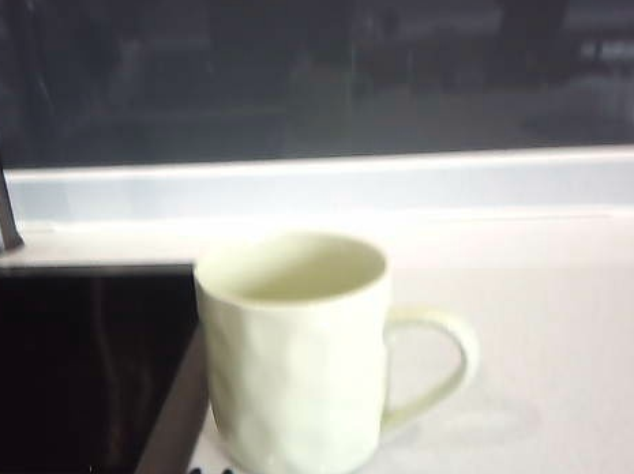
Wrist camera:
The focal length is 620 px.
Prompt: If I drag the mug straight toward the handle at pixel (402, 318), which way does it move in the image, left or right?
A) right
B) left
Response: A) right

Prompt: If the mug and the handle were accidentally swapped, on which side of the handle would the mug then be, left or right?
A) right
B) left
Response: A) right

